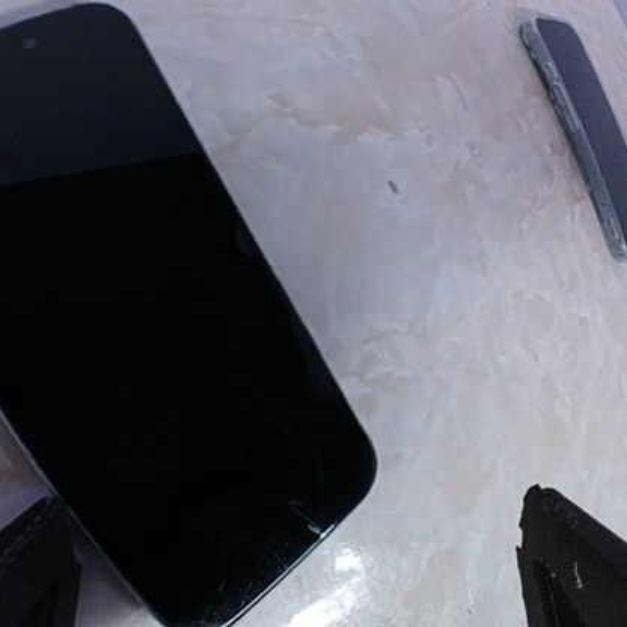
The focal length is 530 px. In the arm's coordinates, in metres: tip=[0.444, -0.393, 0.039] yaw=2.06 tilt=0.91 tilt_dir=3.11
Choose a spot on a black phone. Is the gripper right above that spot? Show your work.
Black phone: at (107, 311)
Going straight down, the gripper lands at: (241, 513)
Gap right in the picture ≈ -0.033 m
Gap up in the picture ≈ 0.045 m
Picture right, in the arm's axes = (cos(yaw), sin(yaw)) = (cos(2.06), sin(2.06)) = (-0.470, 0.883)
Picture up, in the arm's axes = (-sin(yaw), cos(yaw)) = (-0.883, -0.470)
Move = gap right × picture right + gap up × picture up = -0.033 × (-0.470, 0.883) + 0.045 × (-0.883, -0.470) = (-0.024, -0.050) m
Target = tip + move = (0.444, -0.393) + (-0.024, -0.050) = (0.420, -0.443) m
Length of the move = √((-0.024)² + (-0.050)²) = 0.055 m
Lined up (within 0.02 m)? 0.055 ≥ 0.02, so no
